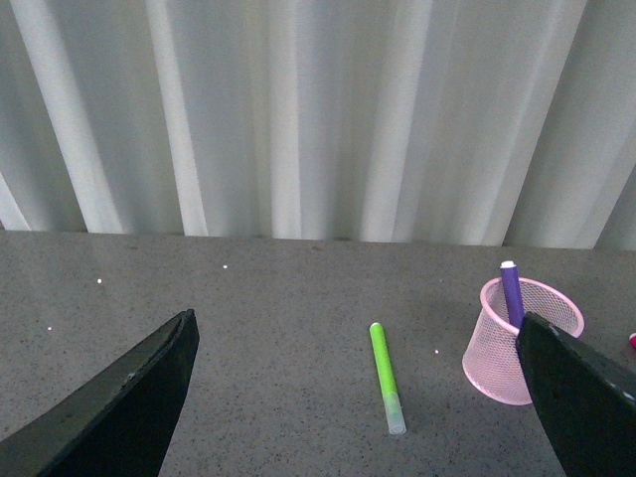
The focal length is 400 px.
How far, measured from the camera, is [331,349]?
44.7cm

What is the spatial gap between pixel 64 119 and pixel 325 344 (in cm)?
45.4

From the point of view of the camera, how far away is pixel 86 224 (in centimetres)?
63.8

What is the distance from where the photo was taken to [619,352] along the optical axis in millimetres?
463

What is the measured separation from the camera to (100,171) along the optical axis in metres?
0.574

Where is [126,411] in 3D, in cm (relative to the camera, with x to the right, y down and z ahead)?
(-3.3, 2.9, 6.9)

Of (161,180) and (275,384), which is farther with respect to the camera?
(161,180)

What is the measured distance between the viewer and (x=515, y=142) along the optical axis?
558 millimetres

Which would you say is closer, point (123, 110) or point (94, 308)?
point (94, 308)

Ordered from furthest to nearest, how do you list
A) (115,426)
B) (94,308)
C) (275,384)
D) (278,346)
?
(94,308) → (278,346) → (275,384) → (115,426)

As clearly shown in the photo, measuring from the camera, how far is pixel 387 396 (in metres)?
0.390

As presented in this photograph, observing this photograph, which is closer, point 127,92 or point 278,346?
point 278,346

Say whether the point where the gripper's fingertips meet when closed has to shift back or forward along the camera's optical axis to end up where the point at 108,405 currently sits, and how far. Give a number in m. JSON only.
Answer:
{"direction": "back", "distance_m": 0.036}

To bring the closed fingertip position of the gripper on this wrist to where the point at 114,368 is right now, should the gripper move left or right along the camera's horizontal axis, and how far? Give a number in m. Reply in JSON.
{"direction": "left", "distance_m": 0.048}

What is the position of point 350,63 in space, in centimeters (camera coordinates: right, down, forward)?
(4.3, -24.1, 52.6)

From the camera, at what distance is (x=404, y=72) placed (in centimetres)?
50.0

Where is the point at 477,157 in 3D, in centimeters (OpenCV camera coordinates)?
(24.3, -13.2, 60.2)

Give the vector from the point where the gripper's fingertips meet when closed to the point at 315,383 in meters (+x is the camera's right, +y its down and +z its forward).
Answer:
(-0.011, 0.121, 0.305)

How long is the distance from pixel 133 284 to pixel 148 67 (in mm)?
294

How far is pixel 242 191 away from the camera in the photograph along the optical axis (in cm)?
64.2

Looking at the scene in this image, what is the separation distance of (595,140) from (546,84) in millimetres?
121

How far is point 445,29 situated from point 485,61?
8.0cm

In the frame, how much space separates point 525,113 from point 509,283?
0.275 m

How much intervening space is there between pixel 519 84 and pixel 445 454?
0.460m

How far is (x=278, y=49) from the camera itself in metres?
0.490

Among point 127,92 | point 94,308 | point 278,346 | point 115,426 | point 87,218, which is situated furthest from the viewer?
point 87,218

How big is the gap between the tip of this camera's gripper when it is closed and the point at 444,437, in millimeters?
320
